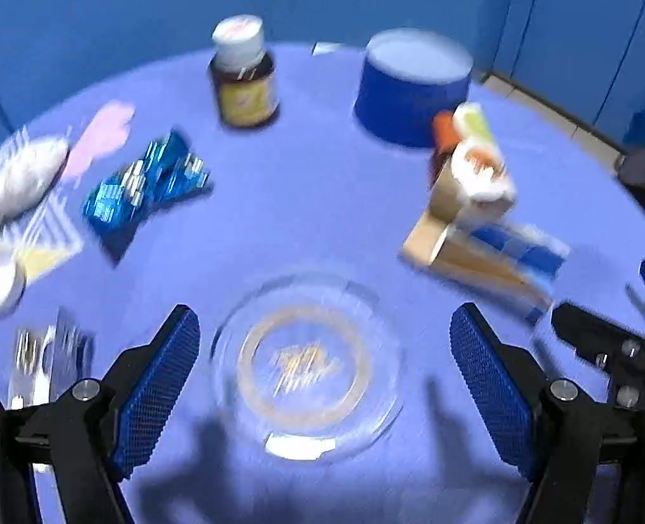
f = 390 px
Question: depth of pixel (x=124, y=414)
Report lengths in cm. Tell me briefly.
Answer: Close to 6.9 centimetres.

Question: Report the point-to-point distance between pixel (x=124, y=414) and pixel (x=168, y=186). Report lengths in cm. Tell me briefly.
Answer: Somewhere around 16.2 centimetres.

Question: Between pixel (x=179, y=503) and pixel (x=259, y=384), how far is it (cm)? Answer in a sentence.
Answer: I'd say 6.5 centimetres.

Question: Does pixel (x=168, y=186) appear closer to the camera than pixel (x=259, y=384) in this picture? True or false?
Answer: false

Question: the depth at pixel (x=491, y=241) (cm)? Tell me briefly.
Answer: Maybe 17.6 centimetres.

